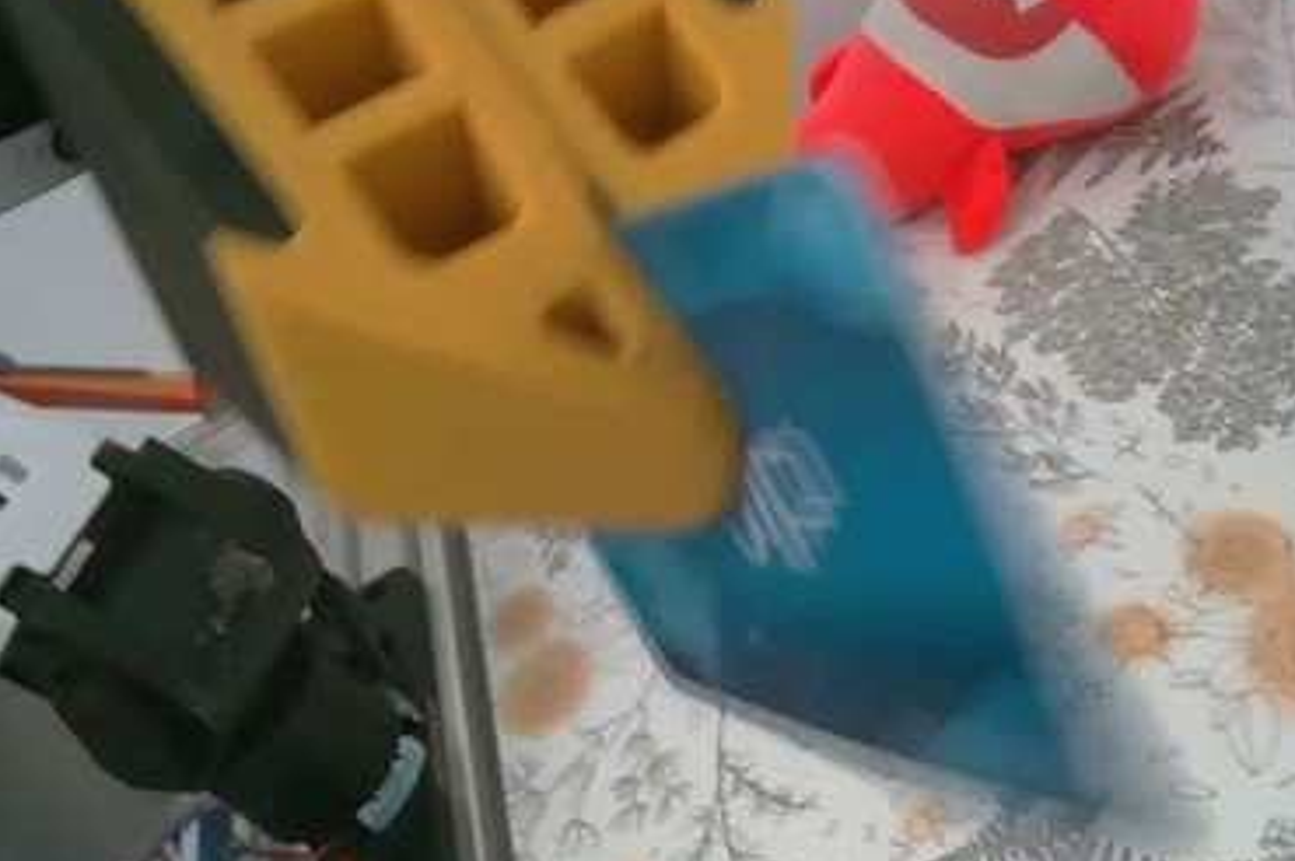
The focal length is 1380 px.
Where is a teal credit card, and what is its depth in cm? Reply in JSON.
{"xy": [866, 568], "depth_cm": 10.5}
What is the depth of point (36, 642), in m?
0.378
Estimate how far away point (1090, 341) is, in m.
0.489
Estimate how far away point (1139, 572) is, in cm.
41.7
